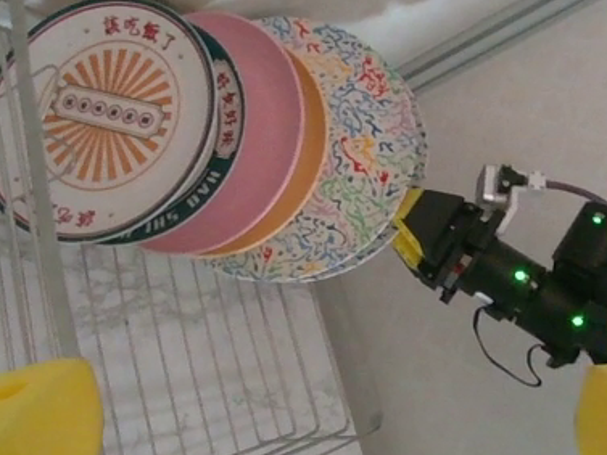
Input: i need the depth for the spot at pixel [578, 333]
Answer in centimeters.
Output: 46.5 cm
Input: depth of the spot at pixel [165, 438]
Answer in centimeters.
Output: 50.9 cm
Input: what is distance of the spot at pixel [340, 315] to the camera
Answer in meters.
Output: 0.830 m
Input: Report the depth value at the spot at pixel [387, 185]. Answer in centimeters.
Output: 55.2 cm
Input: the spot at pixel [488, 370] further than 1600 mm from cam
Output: No
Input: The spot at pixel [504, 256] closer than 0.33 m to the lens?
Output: No
